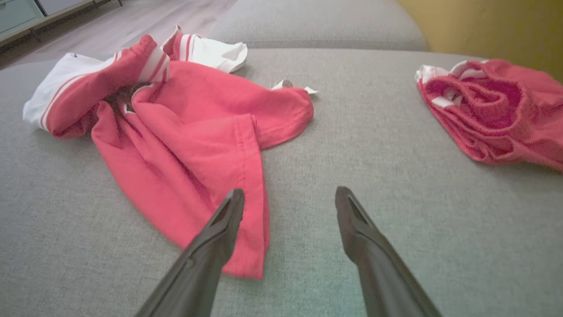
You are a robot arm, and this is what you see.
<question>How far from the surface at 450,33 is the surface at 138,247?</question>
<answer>26.9 in</answer>
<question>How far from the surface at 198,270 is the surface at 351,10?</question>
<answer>27.2 in</answer>
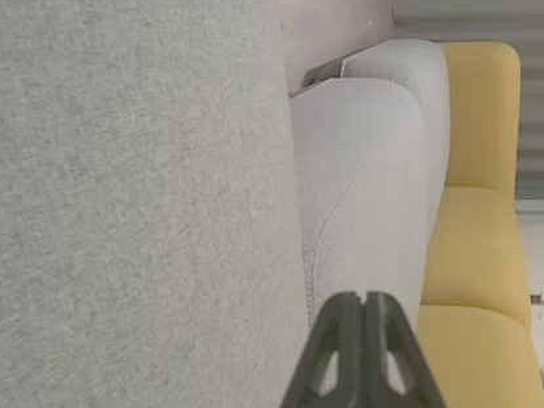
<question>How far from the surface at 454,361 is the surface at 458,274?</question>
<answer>19.6 in</answer>
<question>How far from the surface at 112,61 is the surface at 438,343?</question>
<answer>57.4 in</answer>
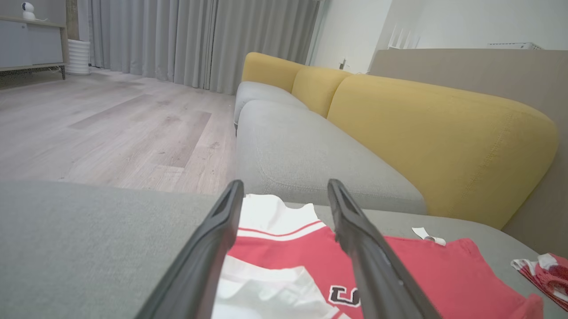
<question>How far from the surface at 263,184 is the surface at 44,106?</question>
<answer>72.0 in</answer>
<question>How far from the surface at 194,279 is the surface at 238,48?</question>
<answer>143.0 in</answer>
